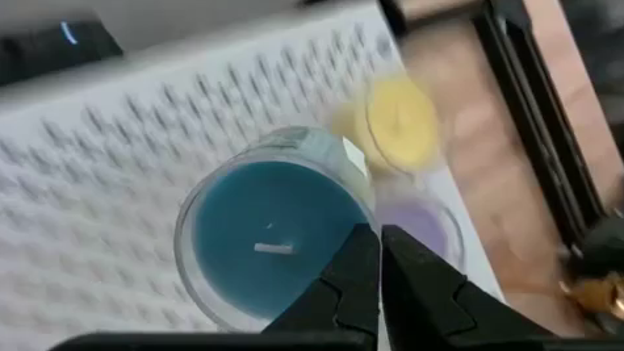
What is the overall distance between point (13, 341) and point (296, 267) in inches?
4.55

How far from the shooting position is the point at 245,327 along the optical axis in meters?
0.109

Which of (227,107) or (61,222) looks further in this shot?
(227,107)

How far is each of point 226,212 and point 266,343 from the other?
0.074m

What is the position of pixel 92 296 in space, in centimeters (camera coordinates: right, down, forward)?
(-8.3, 4.6, 16.5)

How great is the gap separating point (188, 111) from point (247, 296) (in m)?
0.107

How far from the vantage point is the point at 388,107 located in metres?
0.189

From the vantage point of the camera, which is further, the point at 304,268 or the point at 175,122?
the point at 175,122

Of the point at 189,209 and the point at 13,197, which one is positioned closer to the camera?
the point at 189,209

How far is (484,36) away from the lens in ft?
1.584

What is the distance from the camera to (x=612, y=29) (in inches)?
73.12

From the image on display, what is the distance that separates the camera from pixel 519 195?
0.517m

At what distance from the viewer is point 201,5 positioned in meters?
1.262

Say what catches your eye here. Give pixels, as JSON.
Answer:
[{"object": "glass jar", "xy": [262, 243]}]

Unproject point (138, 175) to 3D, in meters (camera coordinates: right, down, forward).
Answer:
(-0.071, 0.000, 0.178)

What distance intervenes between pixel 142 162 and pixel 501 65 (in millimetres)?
441

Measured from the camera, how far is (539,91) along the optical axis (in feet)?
1.634

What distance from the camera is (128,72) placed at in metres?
0.180
